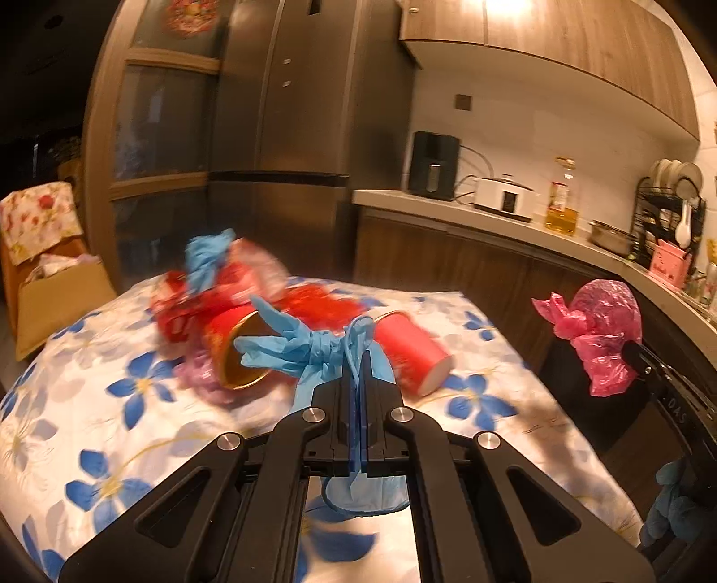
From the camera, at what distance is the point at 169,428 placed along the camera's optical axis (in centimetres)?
17.9

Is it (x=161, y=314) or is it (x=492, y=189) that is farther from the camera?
(x=492, y=189)

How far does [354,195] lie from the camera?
93.5 cm

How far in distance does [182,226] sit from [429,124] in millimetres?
1345

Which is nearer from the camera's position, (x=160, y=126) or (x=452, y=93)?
(x=160, y=126)

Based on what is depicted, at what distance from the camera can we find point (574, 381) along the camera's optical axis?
272 millimetres

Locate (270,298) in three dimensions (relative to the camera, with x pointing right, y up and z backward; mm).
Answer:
(-81, -4, -253)

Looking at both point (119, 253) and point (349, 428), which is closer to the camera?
point (349, 428)

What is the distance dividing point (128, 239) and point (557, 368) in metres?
1.411

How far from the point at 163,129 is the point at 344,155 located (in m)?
0.866

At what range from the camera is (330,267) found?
94.1 centimetres

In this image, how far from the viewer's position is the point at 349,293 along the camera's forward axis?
1.687 ft

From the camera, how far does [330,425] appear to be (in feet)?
0.251

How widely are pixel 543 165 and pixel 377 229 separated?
3.111ft

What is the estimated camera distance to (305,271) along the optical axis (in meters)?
1.001

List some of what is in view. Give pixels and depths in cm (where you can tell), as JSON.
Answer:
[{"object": "knotted blue glove", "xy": [304, 348], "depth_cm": 12.9}, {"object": "flowered table", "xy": [112, 431]}, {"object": "gold-lined red cup", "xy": [233, 350]}, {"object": "cardboard box", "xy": [58, 296]}]

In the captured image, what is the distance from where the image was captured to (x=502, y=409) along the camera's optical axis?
26.3 cm

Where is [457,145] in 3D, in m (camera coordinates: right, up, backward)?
(0.459, 0.667, -1.068)
